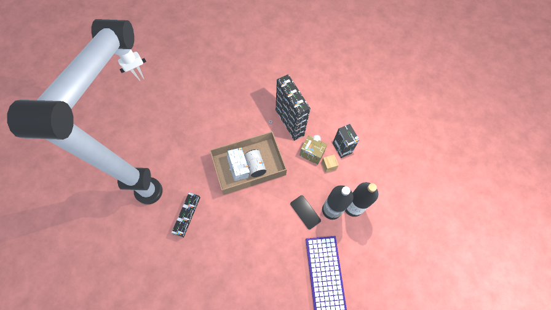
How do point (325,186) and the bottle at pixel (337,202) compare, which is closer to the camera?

bottle at pixel (337,202)

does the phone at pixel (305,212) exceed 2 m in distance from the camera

Nope

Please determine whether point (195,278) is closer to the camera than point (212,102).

Yep

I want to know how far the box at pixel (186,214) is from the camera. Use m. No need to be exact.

1.5

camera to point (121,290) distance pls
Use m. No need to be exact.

1.4

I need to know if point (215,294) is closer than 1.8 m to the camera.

Yep

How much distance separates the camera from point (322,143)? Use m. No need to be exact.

1.6

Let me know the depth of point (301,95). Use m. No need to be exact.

1.5

